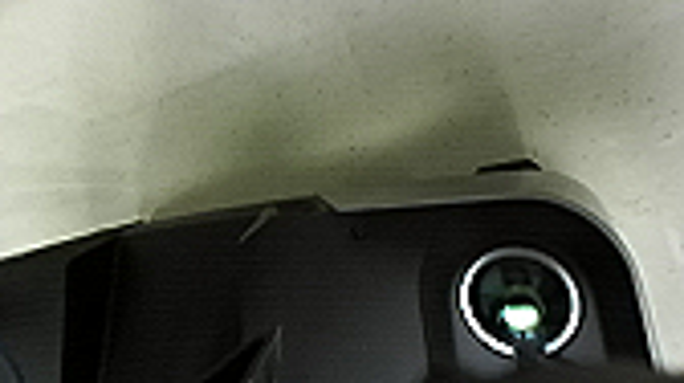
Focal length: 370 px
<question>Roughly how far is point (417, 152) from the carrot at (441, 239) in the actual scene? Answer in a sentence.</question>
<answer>I'd need a view that shows the carrot, and this one doesn't.</answer>
